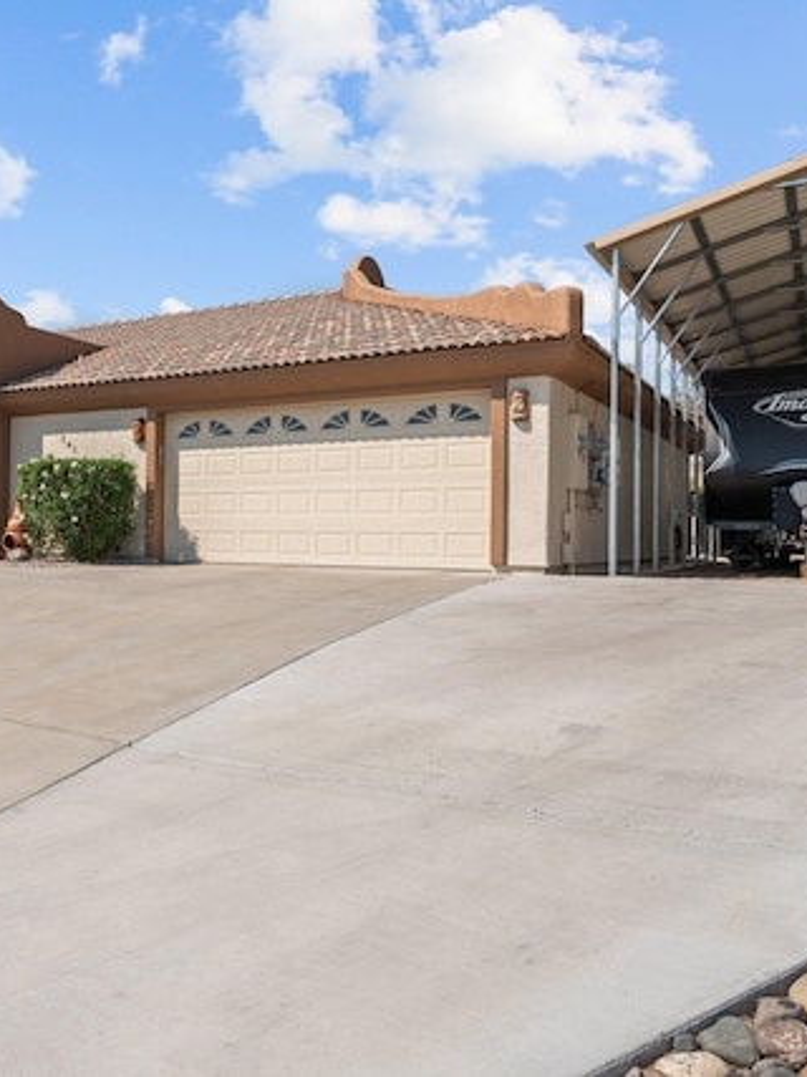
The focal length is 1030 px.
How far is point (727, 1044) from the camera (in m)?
2.971
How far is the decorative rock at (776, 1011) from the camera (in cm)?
310.0
